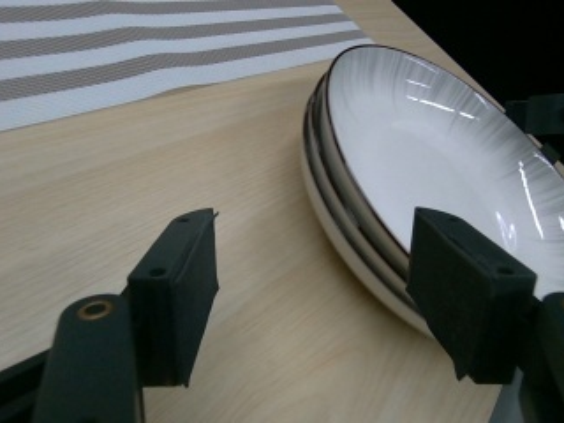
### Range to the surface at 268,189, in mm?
194 mm

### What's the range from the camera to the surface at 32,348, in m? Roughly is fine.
0.12 m

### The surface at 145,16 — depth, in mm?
224 mm

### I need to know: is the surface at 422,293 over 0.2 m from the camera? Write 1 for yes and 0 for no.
0

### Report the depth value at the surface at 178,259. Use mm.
75 mm

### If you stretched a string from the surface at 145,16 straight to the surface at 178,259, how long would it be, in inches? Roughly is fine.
8 in

